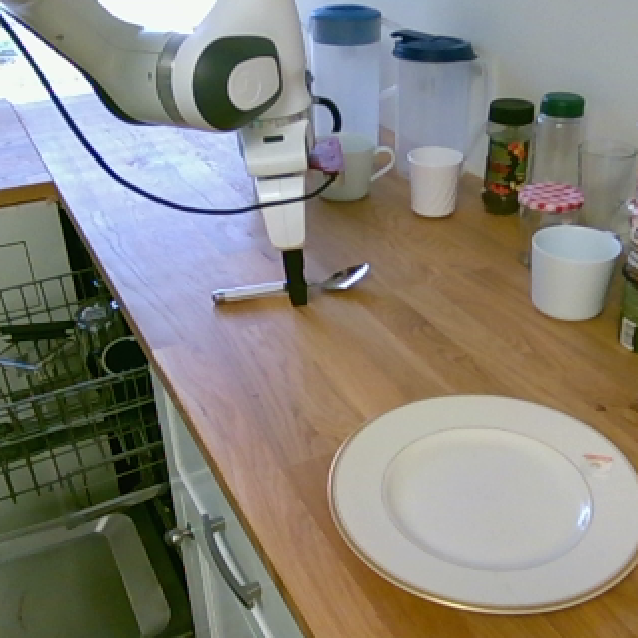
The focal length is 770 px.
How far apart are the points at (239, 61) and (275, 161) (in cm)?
10.8
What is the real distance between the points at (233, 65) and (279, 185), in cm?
13.1
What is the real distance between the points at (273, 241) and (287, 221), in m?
0.03
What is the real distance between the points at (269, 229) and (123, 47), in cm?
22.1
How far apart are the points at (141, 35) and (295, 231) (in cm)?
23.8
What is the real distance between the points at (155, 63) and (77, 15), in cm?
7.6
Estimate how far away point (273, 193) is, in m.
0.79
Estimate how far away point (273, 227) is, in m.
0.80
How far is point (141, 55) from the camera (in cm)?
72.4
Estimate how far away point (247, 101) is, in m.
0.72
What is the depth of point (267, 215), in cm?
79.5
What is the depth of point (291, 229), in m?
0.80
